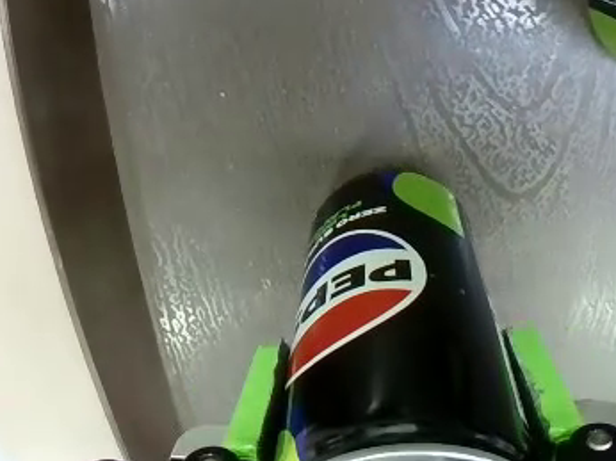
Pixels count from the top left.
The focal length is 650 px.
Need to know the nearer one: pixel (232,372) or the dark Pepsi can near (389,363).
It's the dark Pepsi can near (389,363).
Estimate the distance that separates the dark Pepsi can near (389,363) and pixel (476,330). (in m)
Straight line: 0.023 m.
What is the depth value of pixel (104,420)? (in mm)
It's 276 mm away.
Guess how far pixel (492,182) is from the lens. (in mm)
204 mm.
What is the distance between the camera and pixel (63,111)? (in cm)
That's 18.8 cm.
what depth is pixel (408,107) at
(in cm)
I'd estimate 19.4 cm.
